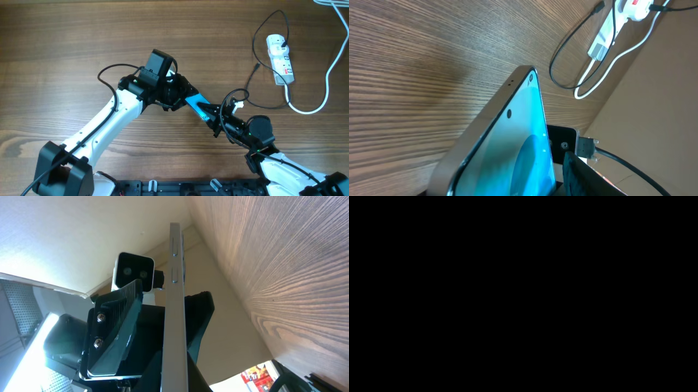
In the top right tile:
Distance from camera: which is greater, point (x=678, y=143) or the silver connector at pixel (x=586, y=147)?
Point (x=678, y=143)
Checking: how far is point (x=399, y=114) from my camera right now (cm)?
Around 19.0 cm
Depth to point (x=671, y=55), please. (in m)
Around 0.639 m
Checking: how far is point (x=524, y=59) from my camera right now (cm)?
Around 27.5 cm
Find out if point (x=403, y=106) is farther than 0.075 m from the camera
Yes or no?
Yes
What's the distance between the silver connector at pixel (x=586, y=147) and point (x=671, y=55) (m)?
Around 0.685 m
